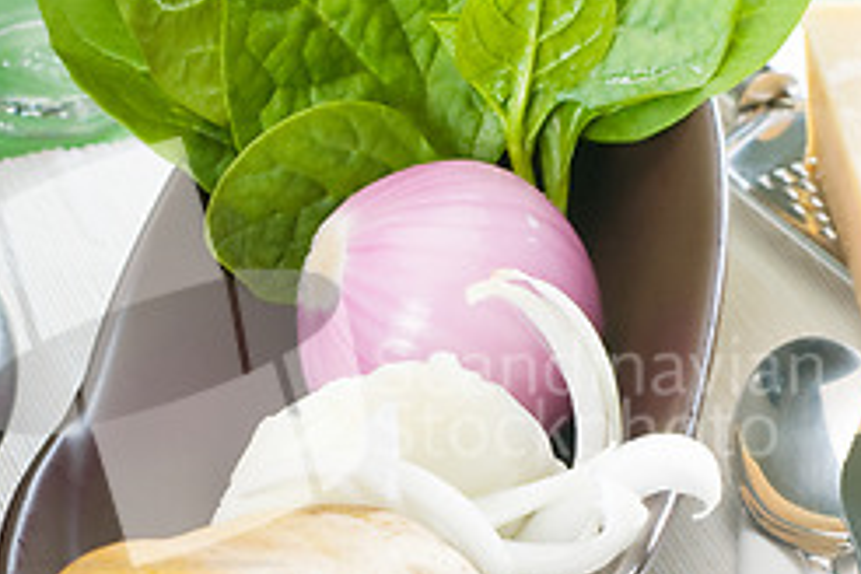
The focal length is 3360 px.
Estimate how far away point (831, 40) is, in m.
0.83
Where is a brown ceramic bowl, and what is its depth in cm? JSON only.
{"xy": [190, 449], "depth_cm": 69.8}
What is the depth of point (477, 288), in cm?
70.7
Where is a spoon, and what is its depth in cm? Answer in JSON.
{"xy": [806, 491], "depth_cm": 73.1}
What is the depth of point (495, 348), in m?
0.71
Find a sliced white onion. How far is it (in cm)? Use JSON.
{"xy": [481, 460], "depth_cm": 67.1}
